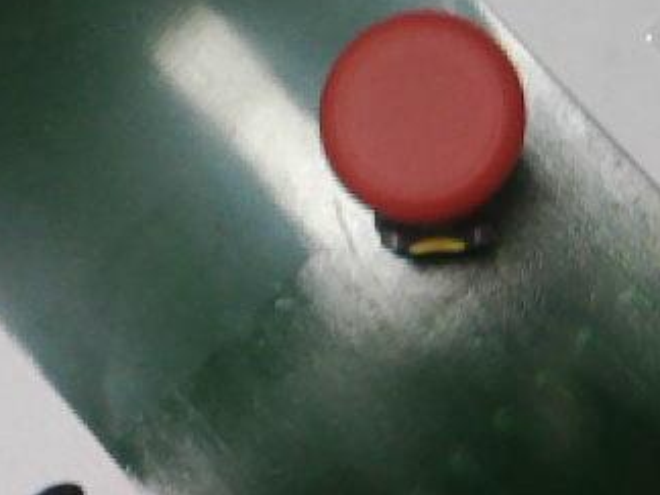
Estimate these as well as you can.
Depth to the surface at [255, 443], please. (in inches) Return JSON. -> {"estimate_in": 9.9}
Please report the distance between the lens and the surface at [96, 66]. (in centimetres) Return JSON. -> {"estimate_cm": 26.6}
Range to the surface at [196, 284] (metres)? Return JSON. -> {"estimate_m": 0.257}
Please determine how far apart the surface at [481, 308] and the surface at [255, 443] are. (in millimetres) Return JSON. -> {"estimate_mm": 66}
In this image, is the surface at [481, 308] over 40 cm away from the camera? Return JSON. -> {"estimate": false}
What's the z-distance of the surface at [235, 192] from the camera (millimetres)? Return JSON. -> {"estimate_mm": 257}
